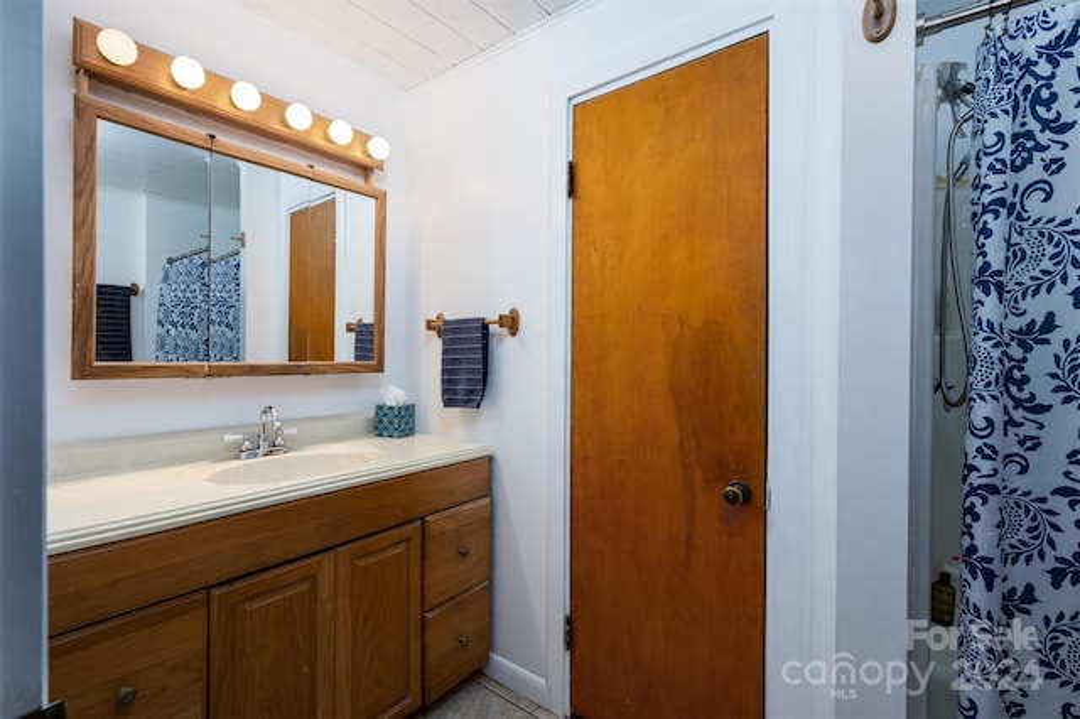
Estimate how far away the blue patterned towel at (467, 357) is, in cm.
184.9
